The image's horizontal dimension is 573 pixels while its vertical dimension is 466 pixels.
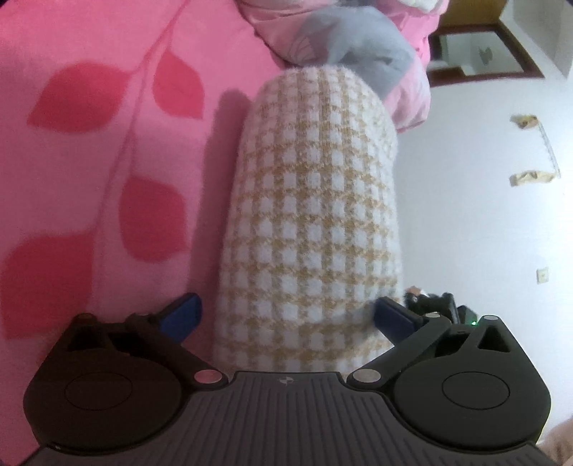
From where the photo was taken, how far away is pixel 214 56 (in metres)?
0.182

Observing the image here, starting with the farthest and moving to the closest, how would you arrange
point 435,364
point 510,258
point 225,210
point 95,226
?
1. point 510,258
2. point 225,210
3. point 95,226
4. point 435,364

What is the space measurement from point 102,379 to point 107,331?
2.9 centimetres

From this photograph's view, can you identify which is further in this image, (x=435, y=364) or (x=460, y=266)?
(x=460, y=266)

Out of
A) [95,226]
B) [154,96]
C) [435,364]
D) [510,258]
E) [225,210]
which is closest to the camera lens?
[435,364]

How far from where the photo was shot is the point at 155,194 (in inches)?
5.08

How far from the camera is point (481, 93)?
4.060 feet

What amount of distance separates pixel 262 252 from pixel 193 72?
0.456 ft

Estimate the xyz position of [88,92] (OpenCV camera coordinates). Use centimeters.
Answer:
(-9.5, -6.8, 8.8)

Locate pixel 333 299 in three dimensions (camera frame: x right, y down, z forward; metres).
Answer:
(0.024, 0.033, 0.132)

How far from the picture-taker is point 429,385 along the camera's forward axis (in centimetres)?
5.6

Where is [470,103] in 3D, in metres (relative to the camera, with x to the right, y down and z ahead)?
(1.210, -0.862, 1.287)

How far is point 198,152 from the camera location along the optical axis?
0.533 ft

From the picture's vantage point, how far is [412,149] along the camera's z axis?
148.9 cm

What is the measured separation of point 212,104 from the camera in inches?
6.99

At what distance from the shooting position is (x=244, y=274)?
138 millimetres

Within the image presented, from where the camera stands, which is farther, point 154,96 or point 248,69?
point 248,69

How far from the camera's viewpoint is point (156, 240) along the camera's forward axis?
12.7cm

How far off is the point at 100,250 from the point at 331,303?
0.113m

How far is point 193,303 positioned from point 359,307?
88mm

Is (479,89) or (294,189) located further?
(479,89)

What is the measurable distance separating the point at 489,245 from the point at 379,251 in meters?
1.557

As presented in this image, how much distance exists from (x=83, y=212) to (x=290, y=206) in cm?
10.1
